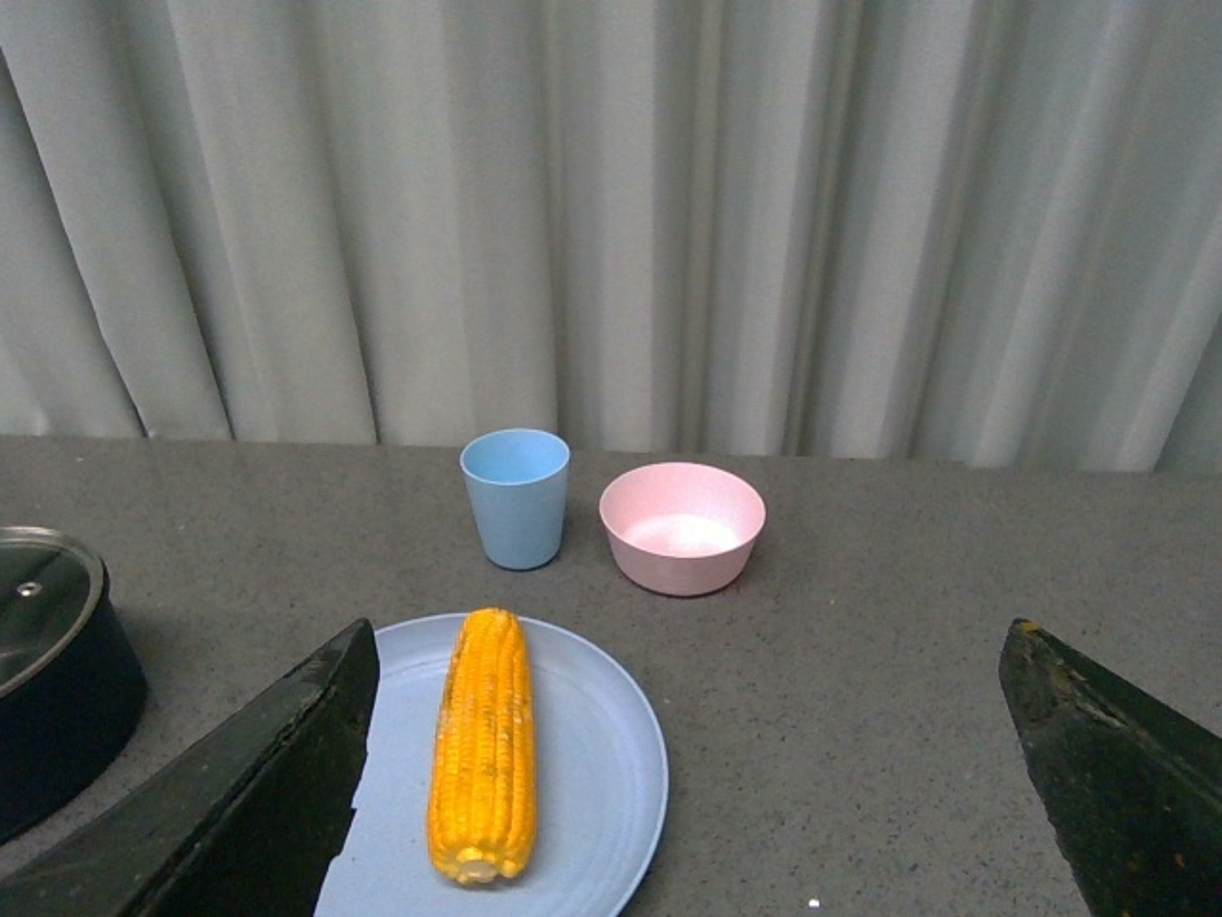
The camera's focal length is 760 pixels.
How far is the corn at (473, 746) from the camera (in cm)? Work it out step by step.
Actual span ~ 4.9 cm
Endpoints: (434, 746), (535, 746)
Span in the image = 535 - 434 = 101 px
Distance = focal length * actual span / span in the image = 760 * 4.9 / 101 = 36.9 cm
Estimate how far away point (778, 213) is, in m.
0.615
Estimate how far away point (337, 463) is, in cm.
69.8
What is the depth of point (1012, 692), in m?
0.097
